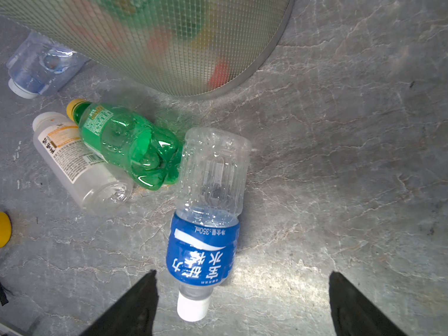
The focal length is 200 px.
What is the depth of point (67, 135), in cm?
24.0
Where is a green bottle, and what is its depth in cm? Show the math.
Pixel: (136, 145)
Endpoints: (111, 163), (138, 114)
Apparent size = sqrt((138 - 111)^2 + (163 - 114)^2) = 56 px
True size ≈ 5.6 cm
Depth = focal length * true size / apparent size = 200 * 5.6 / 56 = 20.0 cm
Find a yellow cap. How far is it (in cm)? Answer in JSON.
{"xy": [77, 101], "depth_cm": 24.3}
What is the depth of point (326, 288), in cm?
18.5
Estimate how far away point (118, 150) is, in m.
0.20
